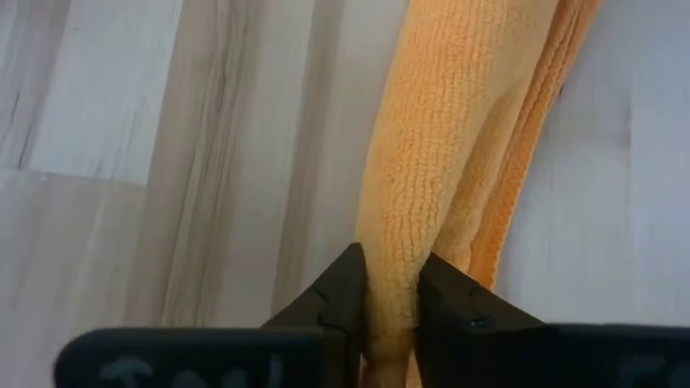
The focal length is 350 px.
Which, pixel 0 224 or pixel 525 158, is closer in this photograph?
pixel 0 224

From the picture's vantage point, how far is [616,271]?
0.415ft

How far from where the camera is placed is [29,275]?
97 mm

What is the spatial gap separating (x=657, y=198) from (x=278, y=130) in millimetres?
143

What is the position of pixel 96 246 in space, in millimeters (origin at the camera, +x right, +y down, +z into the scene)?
(-72, 14, 100)

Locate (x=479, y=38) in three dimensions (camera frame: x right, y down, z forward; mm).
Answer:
(37, -43, 96)

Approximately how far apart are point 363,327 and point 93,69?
10.8cm

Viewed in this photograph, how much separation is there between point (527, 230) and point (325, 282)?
0.270 feet

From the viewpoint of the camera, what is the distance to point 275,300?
10.7cm

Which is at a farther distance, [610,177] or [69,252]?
[610,177]

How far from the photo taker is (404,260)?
8.9cm

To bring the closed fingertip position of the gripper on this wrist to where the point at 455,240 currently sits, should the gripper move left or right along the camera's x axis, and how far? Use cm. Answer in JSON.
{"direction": "right", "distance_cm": 2.4}

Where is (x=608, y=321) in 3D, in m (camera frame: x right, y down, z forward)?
(0.094, 0.045, 0.124)

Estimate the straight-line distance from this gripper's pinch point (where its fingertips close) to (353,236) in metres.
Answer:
0.010

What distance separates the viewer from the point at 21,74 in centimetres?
10.1

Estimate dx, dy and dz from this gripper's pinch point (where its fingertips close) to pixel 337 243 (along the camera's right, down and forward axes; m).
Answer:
(-0.013, -0.004, 0.002)

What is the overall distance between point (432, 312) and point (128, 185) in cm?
9.2

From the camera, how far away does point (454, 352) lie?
6.3cm

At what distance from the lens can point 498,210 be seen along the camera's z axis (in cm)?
12.0

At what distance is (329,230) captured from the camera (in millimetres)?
111

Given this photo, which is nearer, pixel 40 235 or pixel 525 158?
pixel 40 235

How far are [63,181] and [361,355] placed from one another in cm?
9.7

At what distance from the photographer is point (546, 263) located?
0.122 meters

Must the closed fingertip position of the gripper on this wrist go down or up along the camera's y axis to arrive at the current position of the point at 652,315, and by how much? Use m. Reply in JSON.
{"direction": "down", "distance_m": 0.025}

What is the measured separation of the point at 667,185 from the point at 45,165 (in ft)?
0.697
